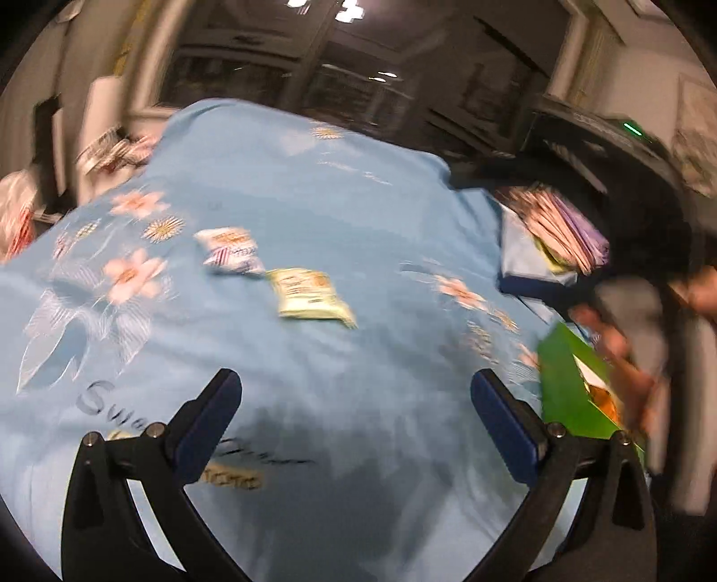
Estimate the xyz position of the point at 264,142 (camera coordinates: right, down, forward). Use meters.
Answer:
(-0.207, -0.328, 0.509)

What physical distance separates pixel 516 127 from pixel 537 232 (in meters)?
0.929

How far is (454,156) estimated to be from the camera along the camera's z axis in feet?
4.025

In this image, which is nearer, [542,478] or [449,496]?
[542,478]

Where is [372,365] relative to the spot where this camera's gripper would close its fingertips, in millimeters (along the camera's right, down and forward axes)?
(13, 34, 124)

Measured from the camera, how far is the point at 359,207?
0.585m

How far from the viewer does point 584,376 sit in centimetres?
38.7

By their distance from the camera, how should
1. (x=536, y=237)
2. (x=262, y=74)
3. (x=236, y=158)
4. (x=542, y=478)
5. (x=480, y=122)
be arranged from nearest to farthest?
(x=542, y=478), (x=236, y=158), (x=536, y=237), (x=262, y=74), (x=480, y=122)

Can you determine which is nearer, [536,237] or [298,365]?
[298,365]

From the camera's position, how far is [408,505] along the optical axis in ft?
0.476

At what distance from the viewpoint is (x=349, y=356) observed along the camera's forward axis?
9.92 inches

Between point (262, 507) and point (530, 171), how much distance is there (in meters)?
0.221

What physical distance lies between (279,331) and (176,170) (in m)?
0.473

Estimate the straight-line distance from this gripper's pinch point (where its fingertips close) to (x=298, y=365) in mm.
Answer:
109

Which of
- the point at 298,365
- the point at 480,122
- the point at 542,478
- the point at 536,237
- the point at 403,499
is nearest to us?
the point at 542,478

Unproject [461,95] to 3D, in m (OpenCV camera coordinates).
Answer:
(0.502, -0.966, 1.022)

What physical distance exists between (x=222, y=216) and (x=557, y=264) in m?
0.870

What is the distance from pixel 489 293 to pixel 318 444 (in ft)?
1.648

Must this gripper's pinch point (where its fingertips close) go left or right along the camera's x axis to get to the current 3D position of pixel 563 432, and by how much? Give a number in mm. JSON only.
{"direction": "right", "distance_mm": 62}

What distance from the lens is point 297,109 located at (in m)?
0.963

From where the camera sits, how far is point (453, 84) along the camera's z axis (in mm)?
981

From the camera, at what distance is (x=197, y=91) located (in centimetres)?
78.9

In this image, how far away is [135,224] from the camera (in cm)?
27.8

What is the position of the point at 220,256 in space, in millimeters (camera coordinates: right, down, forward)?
(-149, -39, 268)

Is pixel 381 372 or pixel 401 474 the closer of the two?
pixel 401 474

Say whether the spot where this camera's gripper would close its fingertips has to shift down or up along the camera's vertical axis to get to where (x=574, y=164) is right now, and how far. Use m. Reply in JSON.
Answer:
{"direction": "up", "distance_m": 0.086}

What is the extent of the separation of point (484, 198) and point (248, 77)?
1.047 metres
